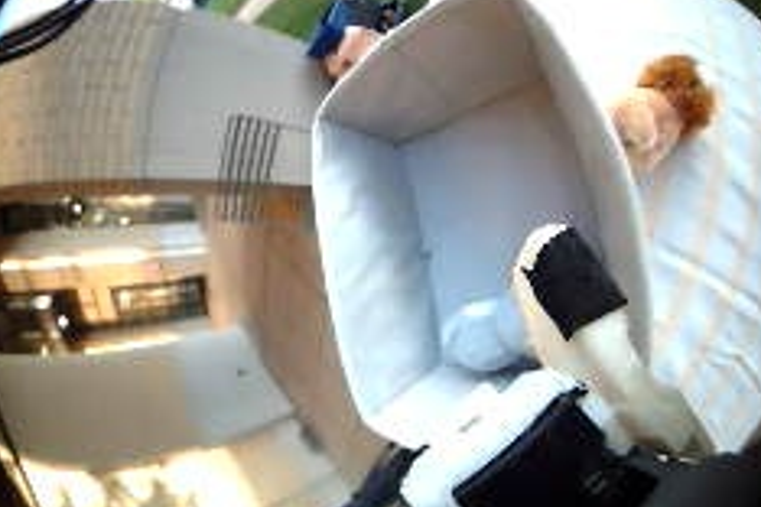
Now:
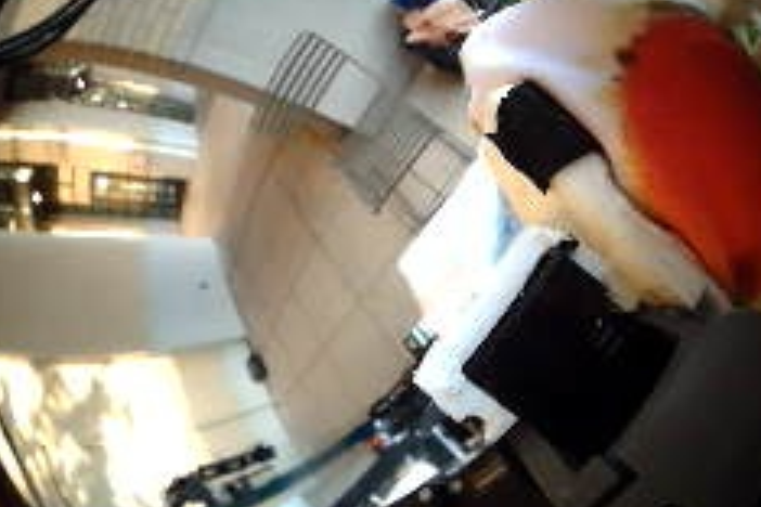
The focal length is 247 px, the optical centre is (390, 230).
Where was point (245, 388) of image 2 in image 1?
[305, 461]
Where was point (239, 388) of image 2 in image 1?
[299, 463]
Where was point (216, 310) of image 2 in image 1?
[259, 393]
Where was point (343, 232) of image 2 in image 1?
hidden
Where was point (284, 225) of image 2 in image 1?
[295, 296]
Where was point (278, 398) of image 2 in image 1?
[339, 465]
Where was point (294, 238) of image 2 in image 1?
[306, 306]
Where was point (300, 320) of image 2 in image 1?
[335, 384]
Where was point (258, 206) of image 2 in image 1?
[269, 284]
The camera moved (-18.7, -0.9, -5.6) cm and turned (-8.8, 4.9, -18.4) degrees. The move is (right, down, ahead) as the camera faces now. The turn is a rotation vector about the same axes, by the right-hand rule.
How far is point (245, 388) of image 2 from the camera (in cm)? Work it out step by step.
Same point in image 1: (305, 461)
Lens distortion: too large to triangulate
Depth by eye ≈ 239.0 cm
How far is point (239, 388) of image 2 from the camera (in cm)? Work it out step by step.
Same point in image 1: (299, 463)
Lens distortion: too large to triangulate
Depth by eye ≈ 234.5 cm
